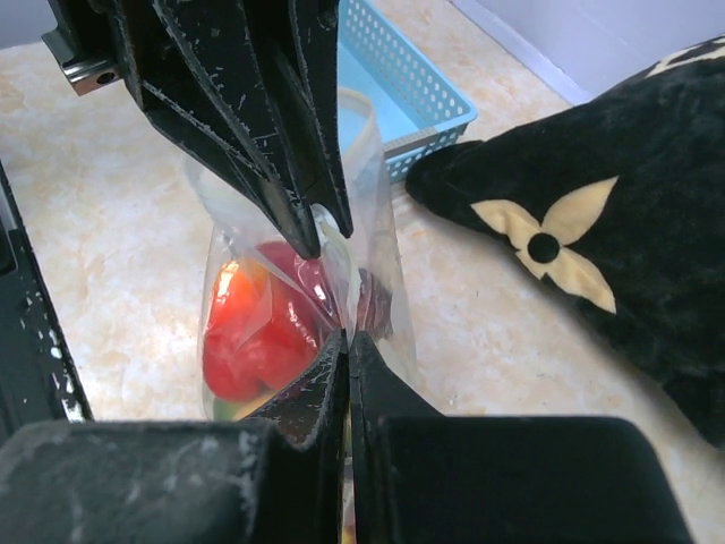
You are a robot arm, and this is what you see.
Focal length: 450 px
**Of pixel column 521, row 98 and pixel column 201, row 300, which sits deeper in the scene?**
Pixel column 521, row 98.

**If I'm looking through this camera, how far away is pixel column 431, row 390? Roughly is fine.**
Approx. 40 centimeters.

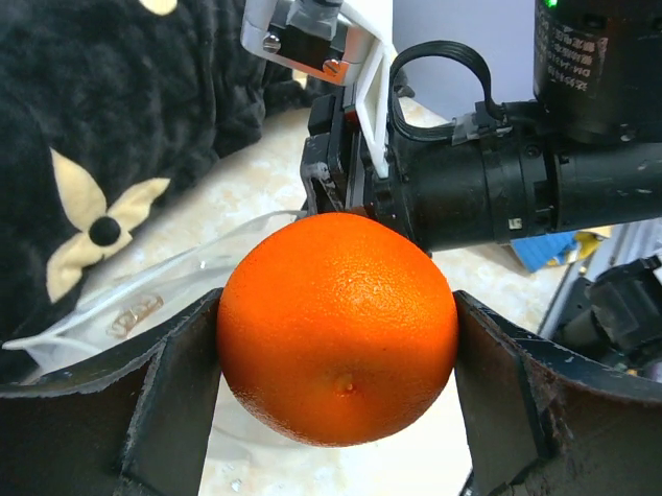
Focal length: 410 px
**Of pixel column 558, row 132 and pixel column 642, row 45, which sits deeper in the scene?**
Pixel column 558, row 132.

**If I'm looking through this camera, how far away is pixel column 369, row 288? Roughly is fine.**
Approx. 11 centimeters.

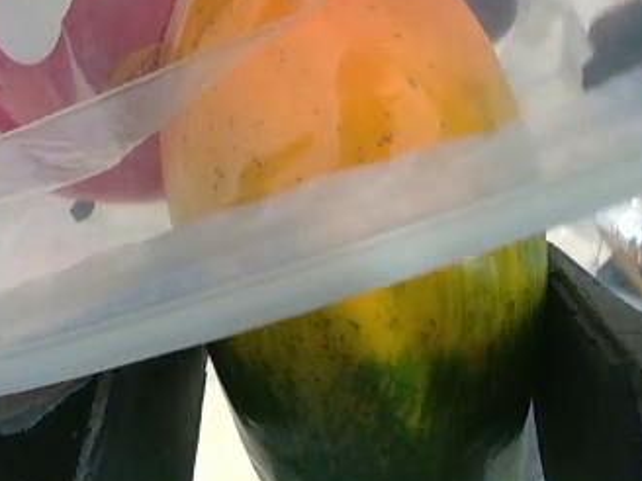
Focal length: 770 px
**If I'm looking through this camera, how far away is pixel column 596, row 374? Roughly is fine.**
Approx. 10 centimeters.

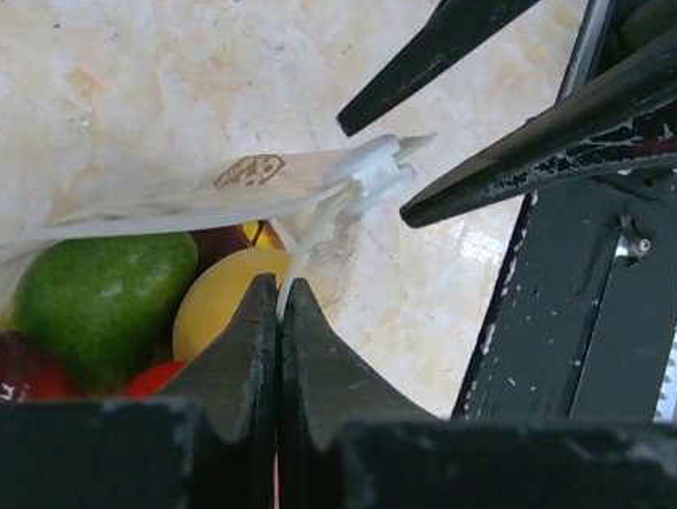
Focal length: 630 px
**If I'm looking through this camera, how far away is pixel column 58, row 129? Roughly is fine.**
Approx. 34 centimeters.

